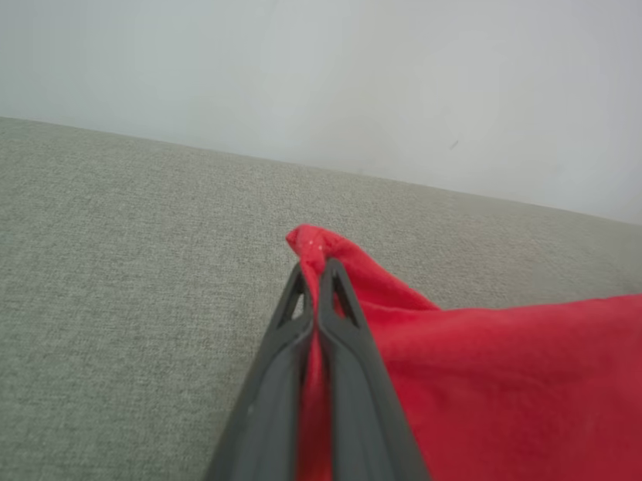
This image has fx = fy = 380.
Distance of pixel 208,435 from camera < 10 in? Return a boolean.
True
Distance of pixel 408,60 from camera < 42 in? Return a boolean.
True
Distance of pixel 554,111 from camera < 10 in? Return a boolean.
False
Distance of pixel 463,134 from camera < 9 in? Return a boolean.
False
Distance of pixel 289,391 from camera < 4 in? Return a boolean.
True
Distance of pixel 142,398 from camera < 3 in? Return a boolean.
False
